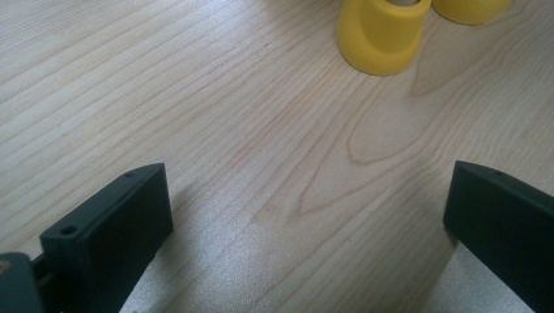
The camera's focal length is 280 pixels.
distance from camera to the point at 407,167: 4.2 in
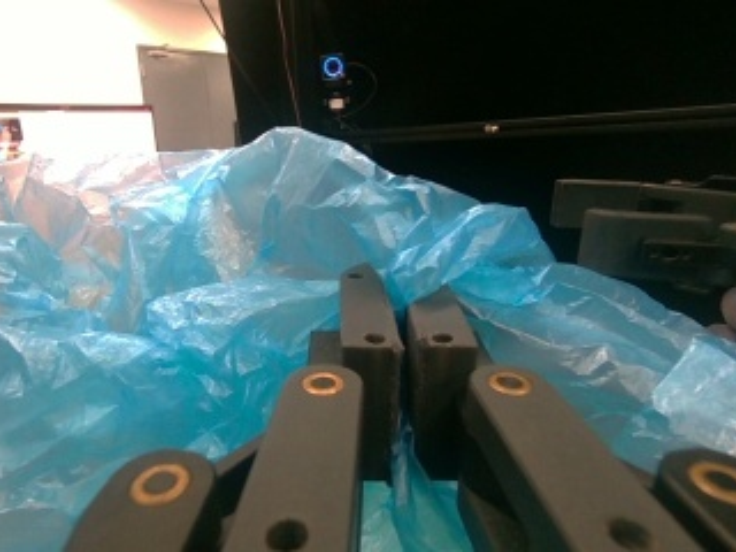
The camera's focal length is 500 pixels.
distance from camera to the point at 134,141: 67.9 in
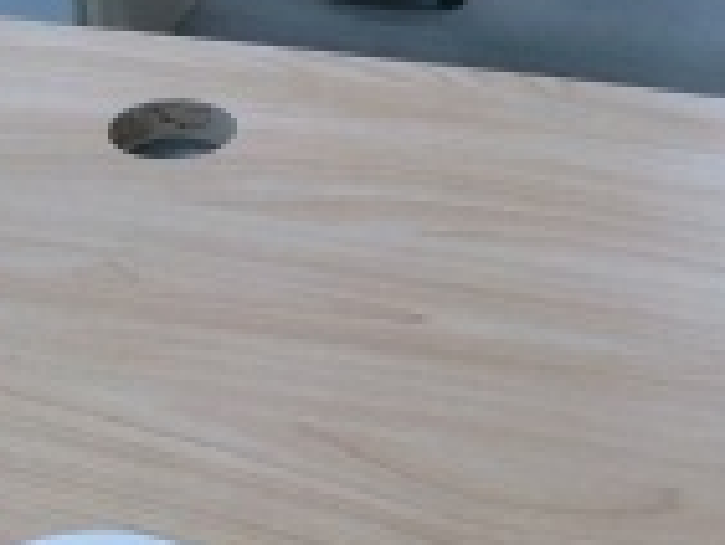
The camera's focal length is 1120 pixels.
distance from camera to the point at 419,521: 10.8 in
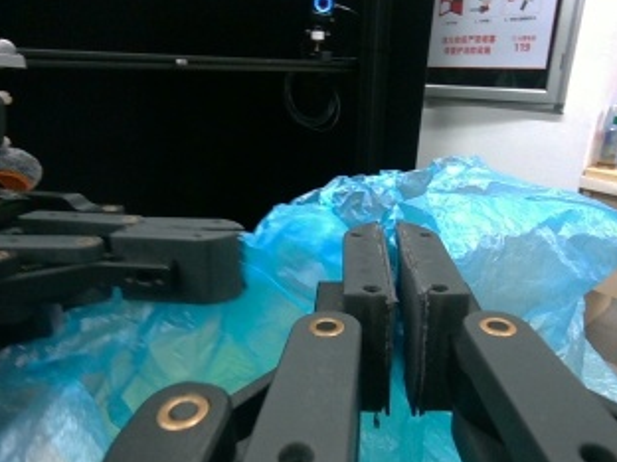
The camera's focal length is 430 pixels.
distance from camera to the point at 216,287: 5.6 in
